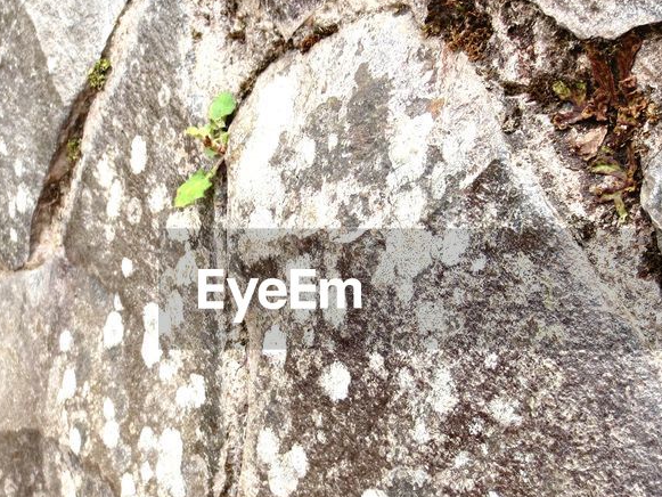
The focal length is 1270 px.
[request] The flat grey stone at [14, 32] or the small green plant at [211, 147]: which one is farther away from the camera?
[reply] flat grey stone
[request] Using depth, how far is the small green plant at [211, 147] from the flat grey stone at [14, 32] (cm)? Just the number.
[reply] 31.1
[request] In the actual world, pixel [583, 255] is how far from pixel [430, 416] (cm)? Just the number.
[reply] 15.0
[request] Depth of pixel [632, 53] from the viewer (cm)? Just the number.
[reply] 73.4
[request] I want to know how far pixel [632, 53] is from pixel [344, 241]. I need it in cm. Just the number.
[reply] 23.1
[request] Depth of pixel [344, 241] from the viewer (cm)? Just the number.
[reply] 85.2
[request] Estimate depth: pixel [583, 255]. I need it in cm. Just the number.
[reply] 74.4
